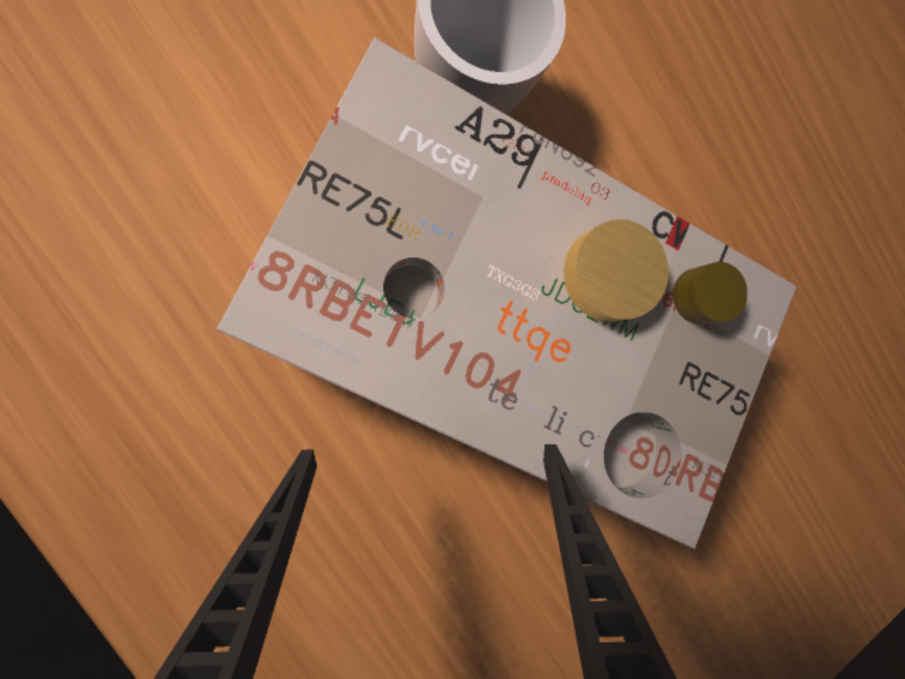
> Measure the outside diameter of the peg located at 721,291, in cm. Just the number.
1.9
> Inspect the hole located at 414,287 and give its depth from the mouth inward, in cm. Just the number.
1.4
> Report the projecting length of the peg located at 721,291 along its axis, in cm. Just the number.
1.1
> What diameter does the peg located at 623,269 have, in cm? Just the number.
3.0
